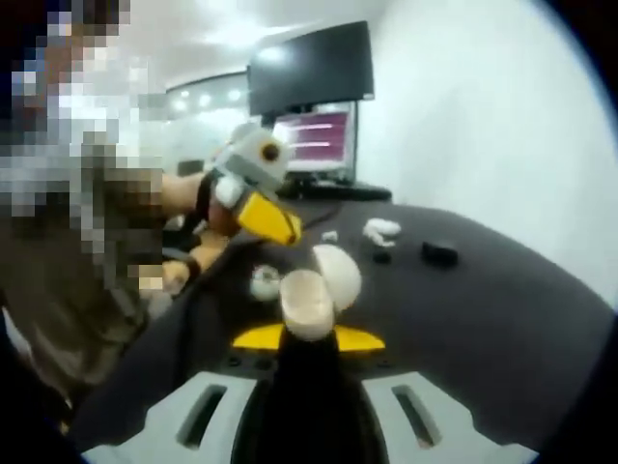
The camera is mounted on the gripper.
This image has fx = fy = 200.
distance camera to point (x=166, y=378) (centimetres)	7.2
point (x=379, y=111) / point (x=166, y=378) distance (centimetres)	188.8
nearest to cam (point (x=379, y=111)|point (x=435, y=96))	point (x=435, y=96)
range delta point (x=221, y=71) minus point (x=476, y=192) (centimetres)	163.4
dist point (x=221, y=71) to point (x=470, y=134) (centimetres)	333.5
